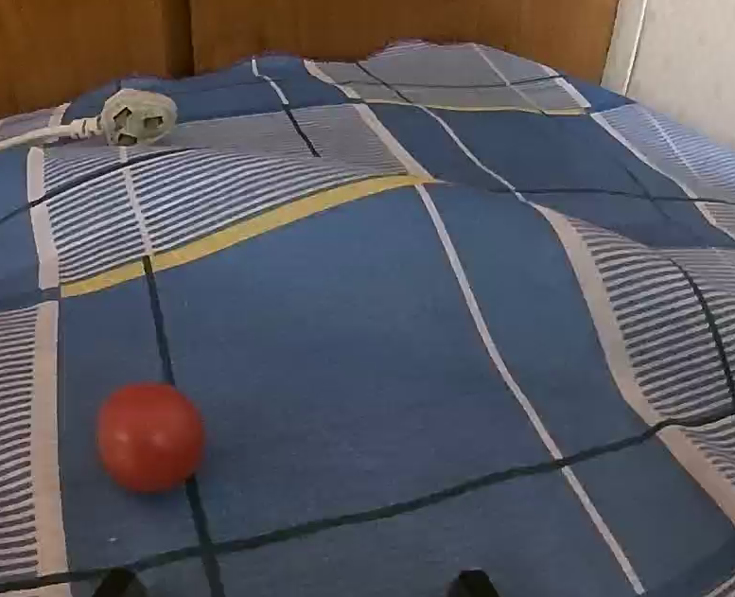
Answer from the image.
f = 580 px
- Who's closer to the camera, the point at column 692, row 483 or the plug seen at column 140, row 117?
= point at column 692, row 483
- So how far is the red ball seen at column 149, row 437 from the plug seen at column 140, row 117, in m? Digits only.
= 0.20
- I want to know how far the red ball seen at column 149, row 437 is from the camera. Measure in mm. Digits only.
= 119
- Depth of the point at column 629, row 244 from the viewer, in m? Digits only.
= 0.19
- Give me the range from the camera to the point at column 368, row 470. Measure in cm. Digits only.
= 14
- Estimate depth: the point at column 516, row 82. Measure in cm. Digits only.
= 40
